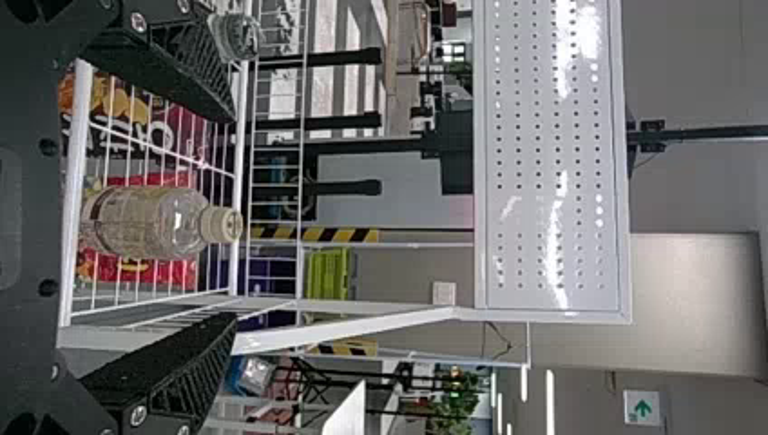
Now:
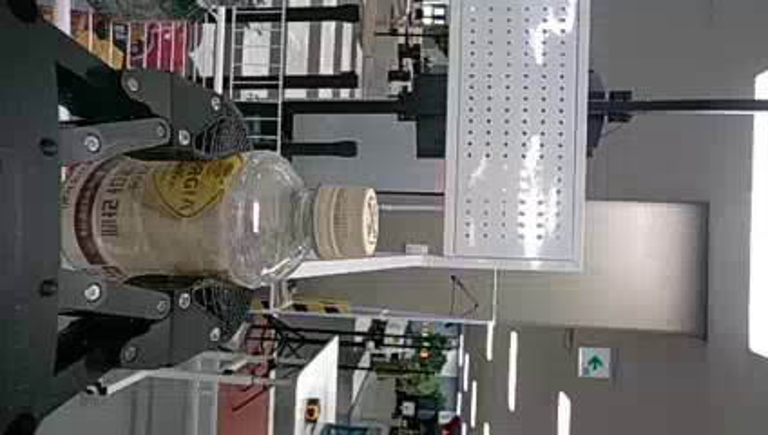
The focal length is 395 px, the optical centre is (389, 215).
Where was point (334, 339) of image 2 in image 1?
[360, 384]
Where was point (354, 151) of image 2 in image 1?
[378, 189]
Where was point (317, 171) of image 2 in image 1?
[342, 210]
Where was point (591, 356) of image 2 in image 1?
[637, 400]
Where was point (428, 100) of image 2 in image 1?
[450, 137]
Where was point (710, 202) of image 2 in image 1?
[760, 231]
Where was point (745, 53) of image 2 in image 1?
out of view
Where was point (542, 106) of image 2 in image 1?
[576, 143]
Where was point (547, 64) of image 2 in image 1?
[579, 100]
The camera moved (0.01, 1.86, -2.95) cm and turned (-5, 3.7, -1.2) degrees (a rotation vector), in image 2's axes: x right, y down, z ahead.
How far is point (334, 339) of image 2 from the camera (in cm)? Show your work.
In image 1: (360, 384)
Lens distortion: small
Corrected for the turn = (360, 384) rotated by (5, -3.7, 1.2) degrees = (332, 345)
Disparity in y = 345 - 339 = 6 px, too small to triangulate
Depth: about 181.9 cm
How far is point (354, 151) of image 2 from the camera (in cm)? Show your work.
In image 1: (378, 189)
Lens distortion: small
Corrected for the turn = (378, 189) rotated by (5, -3.7, 1.2) degrees = (353, 153)
Disparity in y = 153 - 151 = 2 px, too small to triangulate
Depth: about 178.3 cm
